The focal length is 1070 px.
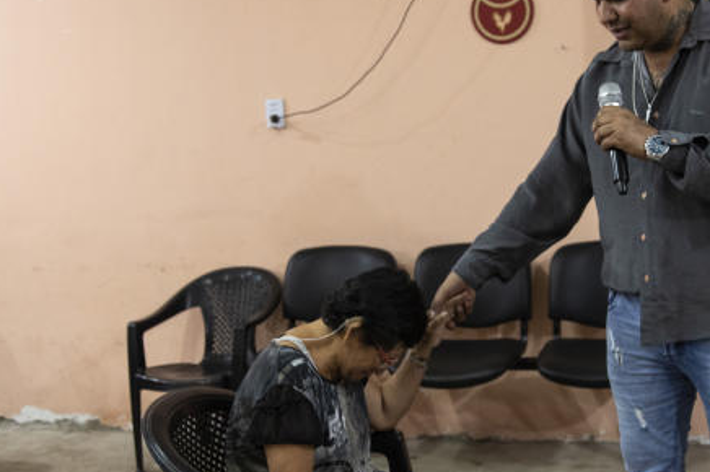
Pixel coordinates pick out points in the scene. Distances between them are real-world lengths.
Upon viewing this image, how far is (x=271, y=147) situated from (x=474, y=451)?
4.97 feet

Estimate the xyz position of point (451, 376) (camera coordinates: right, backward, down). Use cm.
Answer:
(34, -367, 49)

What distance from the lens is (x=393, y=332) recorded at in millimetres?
2014

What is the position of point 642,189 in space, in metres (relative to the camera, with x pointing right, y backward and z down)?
(0.59, -2.15, -0.10)

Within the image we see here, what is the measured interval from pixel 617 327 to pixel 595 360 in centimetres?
139

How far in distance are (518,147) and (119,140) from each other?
1.75 metres

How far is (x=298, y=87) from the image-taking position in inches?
176

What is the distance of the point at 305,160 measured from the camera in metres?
4.50

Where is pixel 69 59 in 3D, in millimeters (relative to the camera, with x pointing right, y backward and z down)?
(-1214, -4813, -754)

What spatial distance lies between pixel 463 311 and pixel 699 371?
544 millimetres

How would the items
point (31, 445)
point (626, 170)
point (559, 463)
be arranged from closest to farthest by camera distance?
point (626, 170), point (559, 463), point (31, 445)

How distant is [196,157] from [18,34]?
98 cm

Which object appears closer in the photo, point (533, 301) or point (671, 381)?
point (671, 381)

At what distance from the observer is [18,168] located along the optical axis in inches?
196

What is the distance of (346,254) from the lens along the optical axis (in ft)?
14.2

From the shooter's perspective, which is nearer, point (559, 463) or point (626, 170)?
point (626, 170)

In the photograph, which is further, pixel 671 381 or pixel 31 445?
pixel 31 445

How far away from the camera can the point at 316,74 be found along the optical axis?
14.6 ft

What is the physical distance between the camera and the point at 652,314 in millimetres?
2152

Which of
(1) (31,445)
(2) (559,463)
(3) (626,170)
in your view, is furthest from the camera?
(1) (31,445)

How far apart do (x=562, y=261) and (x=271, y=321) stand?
1308mm

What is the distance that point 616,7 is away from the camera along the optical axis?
2085mm

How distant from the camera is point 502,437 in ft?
14.1
